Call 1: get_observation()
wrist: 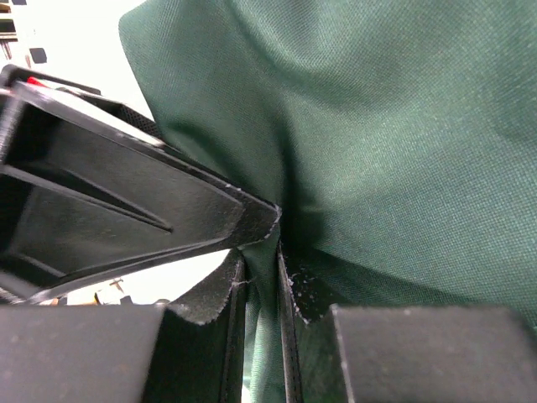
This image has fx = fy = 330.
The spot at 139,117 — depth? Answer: ~0.13 m
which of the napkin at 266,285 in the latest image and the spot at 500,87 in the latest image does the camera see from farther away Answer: the napkin at 266,285 in the latest image
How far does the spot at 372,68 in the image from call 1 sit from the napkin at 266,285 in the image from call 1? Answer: ~0.08 m
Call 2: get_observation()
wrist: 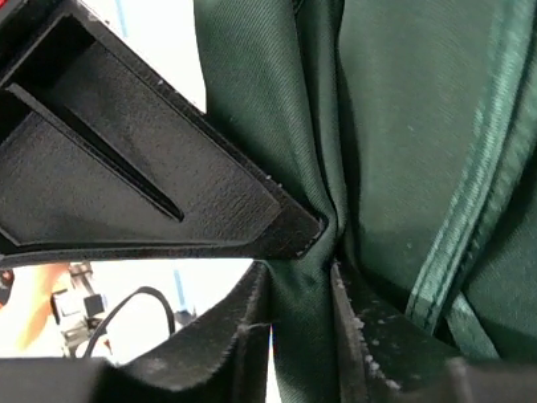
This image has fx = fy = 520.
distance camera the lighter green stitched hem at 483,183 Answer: ~0.09 m
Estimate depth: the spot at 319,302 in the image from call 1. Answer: ~0.08 m
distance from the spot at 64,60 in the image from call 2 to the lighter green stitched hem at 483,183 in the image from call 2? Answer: ~0.10 m
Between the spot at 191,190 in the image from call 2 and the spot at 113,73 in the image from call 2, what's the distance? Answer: ~0.03 m
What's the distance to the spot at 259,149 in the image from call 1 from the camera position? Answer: ~0.12 m
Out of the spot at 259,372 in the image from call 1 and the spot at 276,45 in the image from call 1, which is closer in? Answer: the spot at 276,45 in the image from call 1
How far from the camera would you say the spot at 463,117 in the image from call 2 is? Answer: ~0.10 m
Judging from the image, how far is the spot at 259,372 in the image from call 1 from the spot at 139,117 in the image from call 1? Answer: ~0.12 m
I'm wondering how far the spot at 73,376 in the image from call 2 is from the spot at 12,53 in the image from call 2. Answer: ~0.10 m
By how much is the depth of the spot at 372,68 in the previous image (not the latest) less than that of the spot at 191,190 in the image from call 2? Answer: 0.05 m
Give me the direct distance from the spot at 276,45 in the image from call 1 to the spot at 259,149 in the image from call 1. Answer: ~0.04 m
